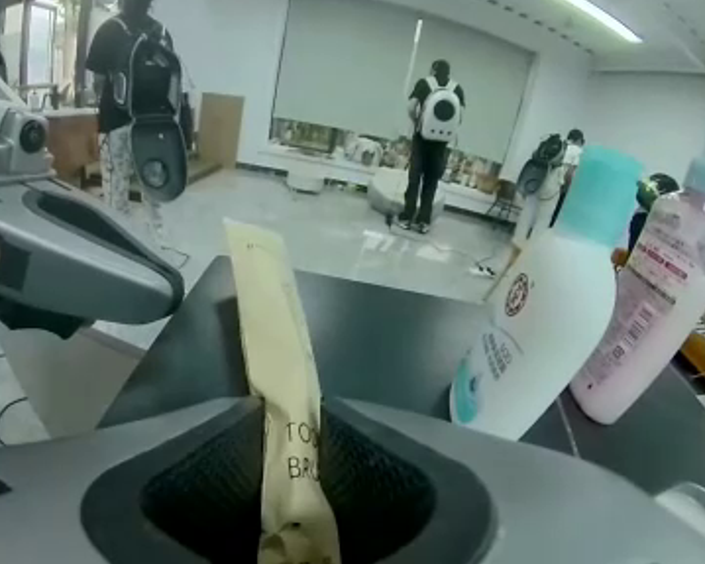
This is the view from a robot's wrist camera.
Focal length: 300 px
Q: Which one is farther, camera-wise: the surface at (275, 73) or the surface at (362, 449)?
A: the surface at (275, 73)
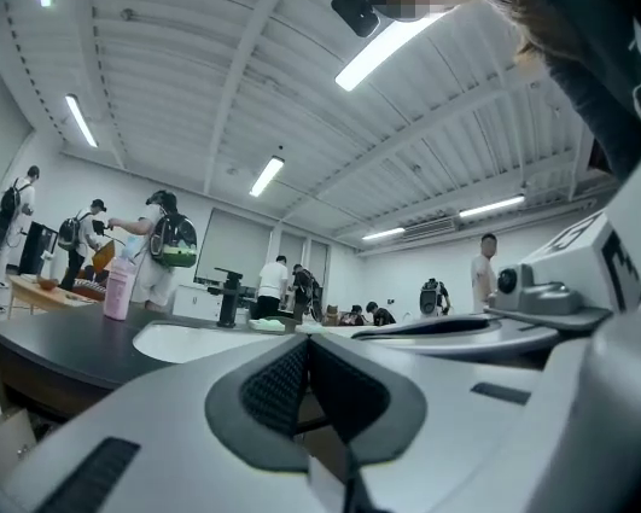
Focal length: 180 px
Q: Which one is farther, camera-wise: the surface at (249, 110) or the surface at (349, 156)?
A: the surface at (349, 156)
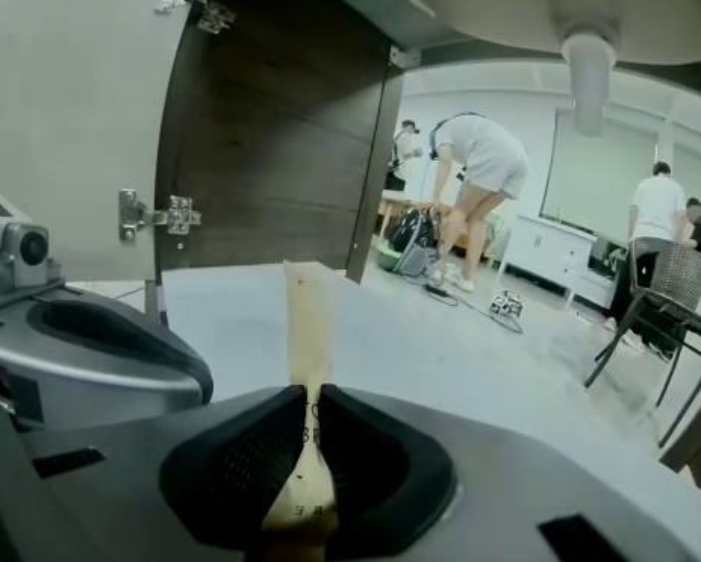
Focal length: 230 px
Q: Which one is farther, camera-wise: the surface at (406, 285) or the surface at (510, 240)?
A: the surface at (510, 240)
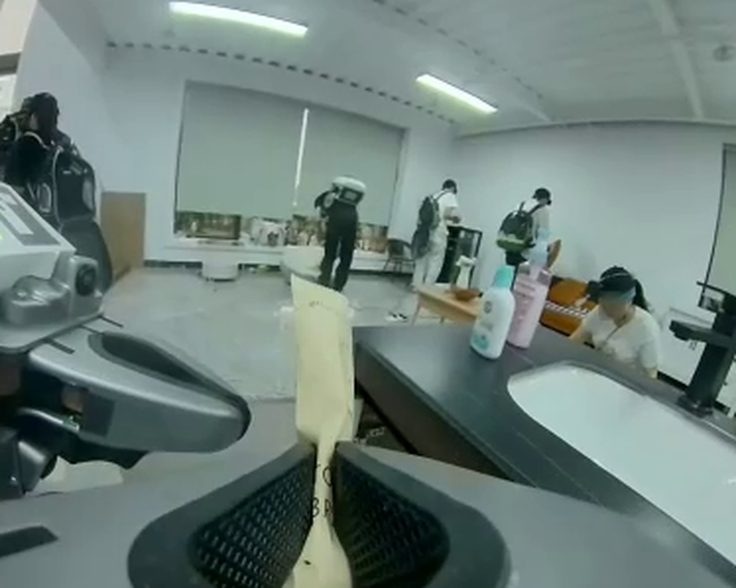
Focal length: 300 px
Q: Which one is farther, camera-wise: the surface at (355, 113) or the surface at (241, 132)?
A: the surface at (355, 113)
